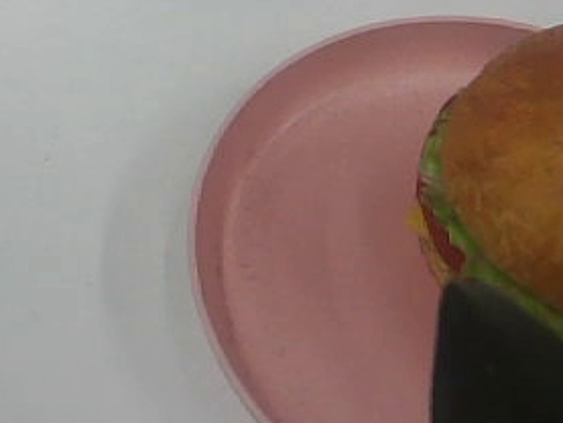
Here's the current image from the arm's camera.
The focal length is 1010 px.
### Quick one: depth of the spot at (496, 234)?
12.8 inches.

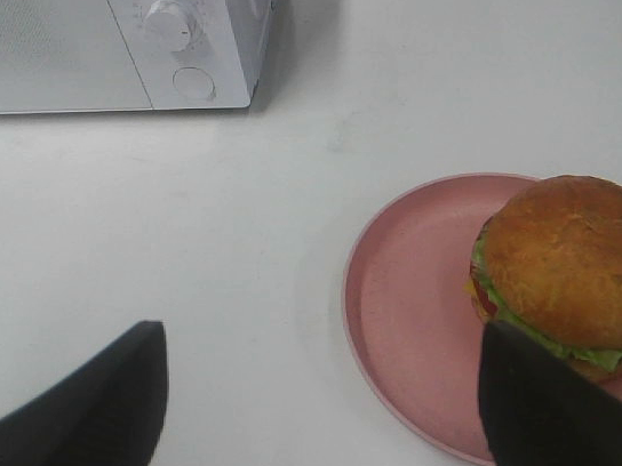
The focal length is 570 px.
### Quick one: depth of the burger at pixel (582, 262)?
11.4 inches.

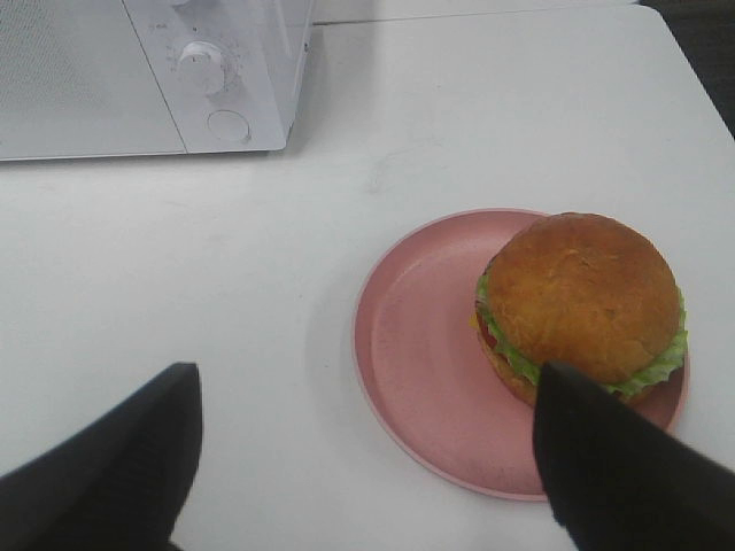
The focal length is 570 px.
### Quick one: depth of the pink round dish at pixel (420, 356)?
15.3 inches.

